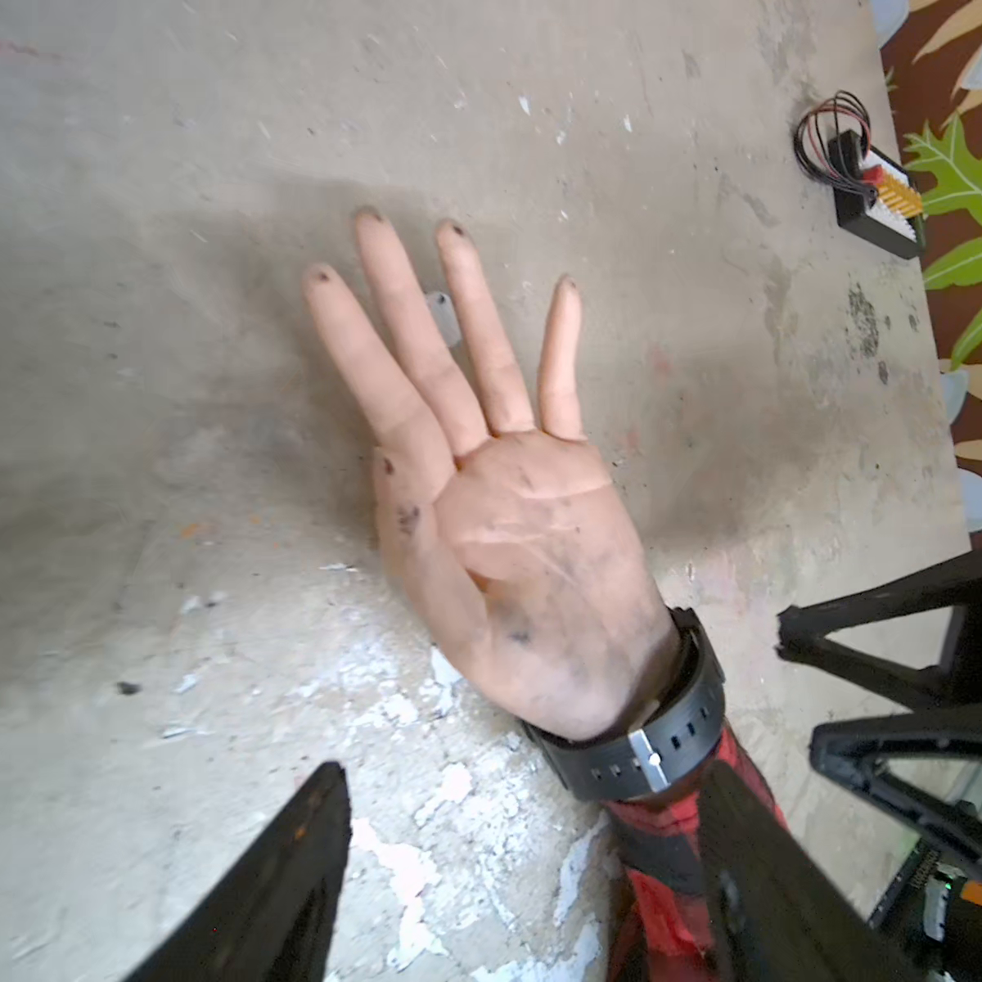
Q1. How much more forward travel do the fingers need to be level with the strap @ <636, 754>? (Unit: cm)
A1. 6

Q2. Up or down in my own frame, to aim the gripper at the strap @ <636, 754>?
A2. down

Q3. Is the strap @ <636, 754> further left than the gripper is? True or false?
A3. False

